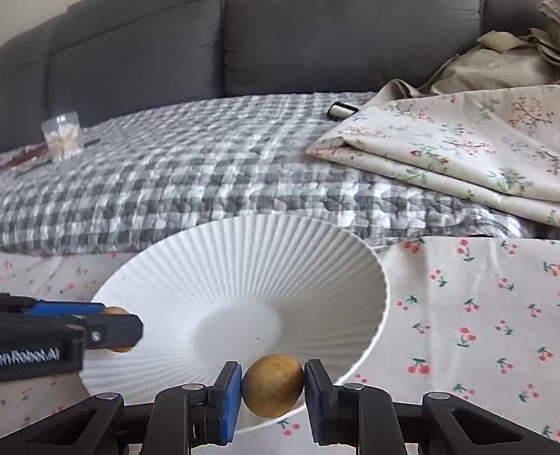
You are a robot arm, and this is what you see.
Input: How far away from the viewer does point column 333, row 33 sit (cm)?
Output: 72.8cm
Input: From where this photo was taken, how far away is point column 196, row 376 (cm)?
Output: 23.8cm
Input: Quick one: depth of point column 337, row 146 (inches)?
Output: 15.3in
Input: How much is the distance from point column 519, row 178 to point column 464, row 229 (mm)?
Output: 93mm
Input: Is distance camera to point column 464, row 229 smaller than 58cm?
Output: yes
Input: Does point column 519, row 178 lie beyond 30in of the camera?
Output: no
